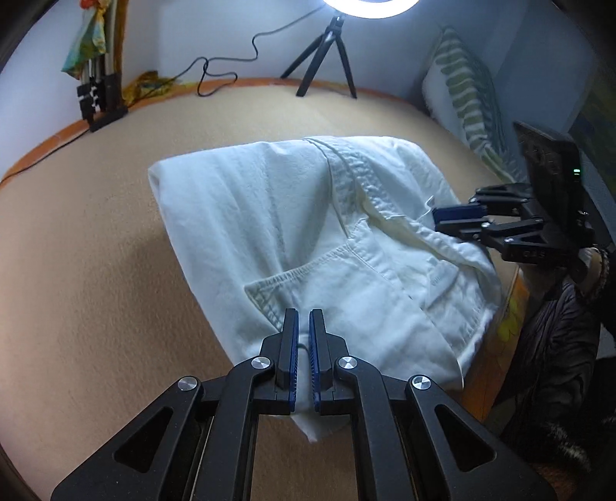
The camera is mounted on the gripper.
**Question:** What's the extra depth of pixel (423, 118) beyond pixel (211, 109) (cm)?
**Answer:** 29.3 centimetres

**Question:** Along the viewing direction, how far away is pixel (453, 161) (cm)?
**Answer:** 39.6 centimetres

**Question:** How far into the scene is pixel (137, 113), counting from the camera (cm)?
**Answer:** 24.3 centimetres

**Question:** delta depth pixel (358, 214) vs pixel (154, 348) (cm)?
**Answer:** 6.2 centimetres

**Question:** If I'm looking through this camera, how far away is pixel (273, 303) (cm)?
**Answer:** 11.8 centimetres

**Question:** Pixel (211, 109) is how far from pixel (453, 161) (cm)?
**Answer:** 46.1 centimetres

